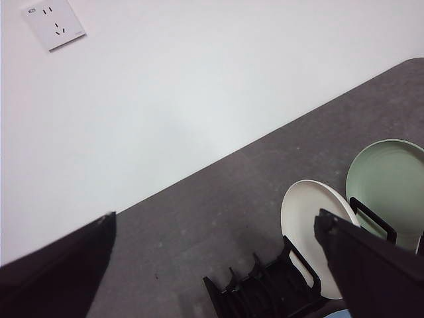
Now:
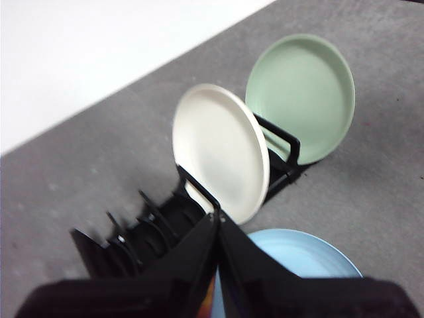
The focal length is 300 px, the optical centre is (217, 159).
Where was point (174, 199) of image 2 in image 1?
[278, 262]
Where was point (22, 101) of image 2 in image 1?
[165, 161]
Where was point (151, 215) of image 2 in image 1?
[260, 274]
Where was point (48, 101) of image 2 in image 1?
[182, 160]
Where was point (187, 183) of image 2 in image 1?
[291, 252]
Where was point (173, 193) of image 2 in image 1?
[278, 256]
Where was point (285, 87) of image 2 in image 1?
[386, 178]
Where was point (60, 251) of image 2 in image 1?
[189, 288]
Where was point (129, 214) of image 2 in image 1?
[241, 267]
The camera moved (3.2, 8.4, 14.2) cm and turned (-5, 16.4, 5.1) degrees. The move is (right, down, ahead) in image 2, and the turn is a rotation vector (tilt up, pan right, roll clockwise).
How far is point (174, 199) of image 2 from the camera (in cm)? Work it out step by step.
In image 1: (278, 262)
Lens distortion: small
Corrected for the turn = (278, 262) rotated by (5, -16.4, -5.1) degrees = (198, 230)
Disparity in y = 230 - 199 = 31 px
Pixels from centre = 230 - 159 = 71 px
Depth = (focal length * move down - pixels from centre * move ahead) / disparity = (300 * 8.4 - 71 * 14.2) / 31 = (2520 - 1008.2) / 31 = 1511.8 / 31 = 48.8 cm
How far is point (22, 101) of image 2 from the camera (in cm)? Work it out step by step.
In image 1: (165, 161)
Lens distortion: small
Corrected for the turn = (165, 161) rotated by (5, -16.4, -5.1) degrees = (68, 143)
Disparity in x = 68 - 22 = 46 px
Pixels from centre = 68 - 217 = -149 px
Depth = (focal length * move right - pixels from centre * move ahead) / disparity = (300 * 3.2 - (-149) * 14.2) / 46 = (960 - (-2115.8)) / 46 = 3075.8 / 46 = 66.9 cm
